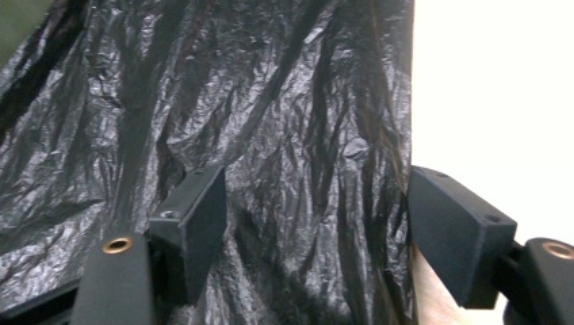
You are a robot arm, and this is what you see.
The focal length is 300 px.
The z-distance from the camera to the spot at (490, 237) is 66 mm.
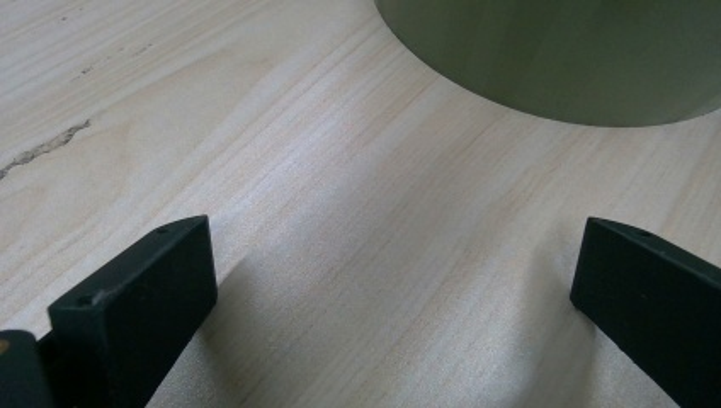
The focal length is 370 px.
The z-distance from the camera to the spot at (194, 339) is 93 mm.
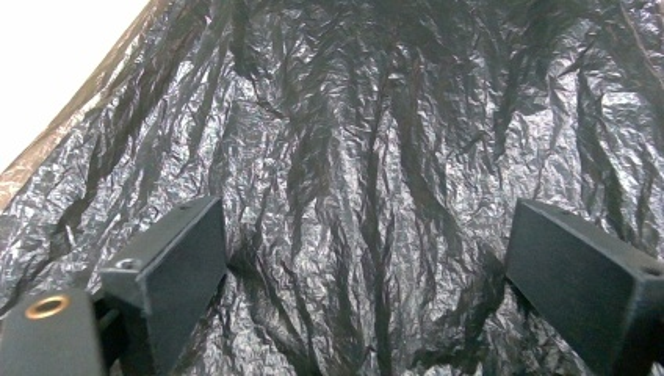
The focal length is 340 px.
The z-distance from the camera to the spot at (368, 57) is 164 mm.
